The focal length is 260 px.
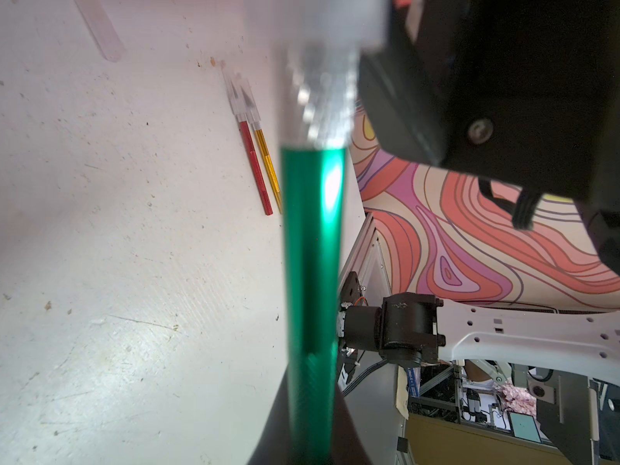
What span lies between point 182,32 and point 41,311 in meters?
0.213

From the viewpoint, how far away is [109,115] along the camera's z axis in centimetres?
16.1

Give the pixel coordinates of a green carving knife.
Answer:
(311, 257)

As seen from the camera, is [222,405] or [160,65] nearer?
[160,65]

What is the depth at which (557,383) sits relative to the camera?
638mm

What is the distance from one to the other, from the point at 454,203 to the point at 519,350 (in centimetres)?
33.1

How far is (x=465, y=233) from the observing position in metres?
0.591

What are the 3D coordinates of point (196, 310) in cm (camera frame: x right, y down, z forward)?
(-9.0, 5.7, 20.5)

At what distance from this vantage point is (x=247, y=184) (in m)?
0.266

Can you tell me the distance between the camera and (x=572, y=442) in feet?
1.895

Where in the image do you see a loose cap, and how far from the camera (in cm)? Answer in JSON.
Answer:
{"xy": [100, 30], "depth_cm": 16.0}

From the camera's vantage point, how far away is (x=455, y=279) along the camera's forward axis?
0.656 m

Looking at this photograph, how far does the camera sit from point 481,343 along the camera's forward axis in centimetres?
31.5

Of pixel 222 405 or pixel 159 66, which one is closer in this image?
pixel 159 66

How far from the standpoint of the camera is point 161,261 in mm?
183

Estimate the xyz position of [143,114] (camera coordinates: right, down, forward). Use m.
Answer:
(-0.117, -0.078, 0.180)

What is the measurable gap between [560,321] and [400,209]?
0.358 metres

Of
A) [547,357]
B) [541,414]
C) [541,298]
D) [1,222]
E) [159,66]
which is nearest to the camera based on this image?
[1,222]

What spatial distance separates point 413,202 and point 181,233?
530 millimetres
